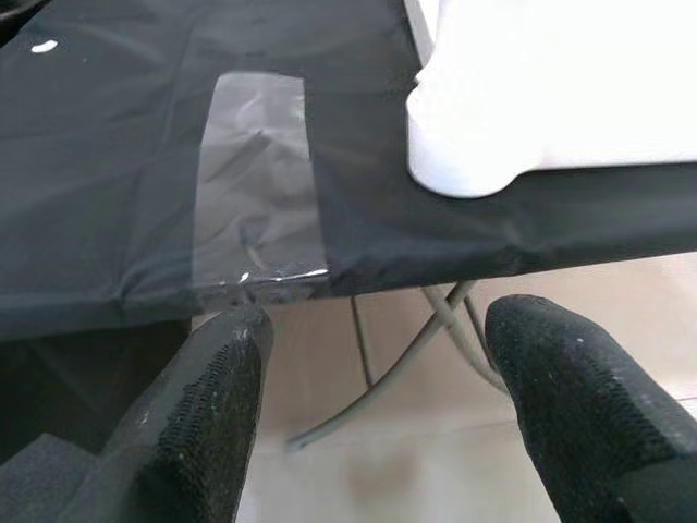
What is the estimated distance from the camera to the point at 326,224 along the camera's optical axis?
0.627ft

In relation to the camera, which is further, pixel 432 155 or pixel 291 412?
pixel 291 412

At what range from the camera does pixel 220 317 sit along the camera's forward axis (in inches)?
3.56

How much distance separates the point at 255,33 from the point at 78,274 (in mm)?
244

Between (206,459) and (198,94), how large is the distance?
25.7 cm

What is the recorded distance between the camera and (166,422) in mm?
62

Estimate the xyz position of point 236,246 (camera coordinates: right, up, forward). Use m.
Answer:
(-0.047, 0.007, 0.185)

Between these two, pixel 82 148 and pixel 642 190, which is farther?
pixel 82 148

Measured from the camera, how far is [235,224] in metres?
0.193

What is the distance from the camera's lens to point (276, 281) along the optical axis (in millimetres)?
173

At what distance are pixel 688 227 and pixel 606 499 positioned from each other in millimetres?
168

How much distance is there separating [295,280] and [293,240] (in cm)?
2.1

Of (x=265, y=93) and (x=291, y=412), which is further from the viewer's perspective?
(x=291, y=412)

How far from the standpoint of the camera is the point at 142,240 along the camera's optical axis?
190 mm

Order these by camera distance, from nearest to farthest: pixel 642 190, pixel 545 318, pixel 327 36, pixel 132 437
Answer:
pixel 132 437, pixel 545 318, pixel 642 190, pixel 327 36

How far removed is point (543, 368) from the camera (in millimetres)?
77

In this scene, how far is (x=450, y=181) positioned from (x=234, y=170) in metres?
0.104

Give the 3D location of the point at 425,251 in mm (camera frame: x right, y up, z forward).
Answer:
(31, 5, 179)

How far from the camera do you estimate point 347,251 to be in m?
0.181

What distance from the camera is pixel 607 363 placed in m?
0.067

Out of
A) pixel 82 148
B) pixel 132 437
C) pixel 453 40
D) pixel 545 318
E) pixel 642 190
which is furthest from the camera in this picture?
pixel 82 148

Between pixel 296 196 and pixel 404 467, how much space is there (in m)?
0.704

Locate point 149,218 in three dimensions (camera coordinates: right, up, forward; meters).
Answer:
(-0.090, 0.020, 0.199)
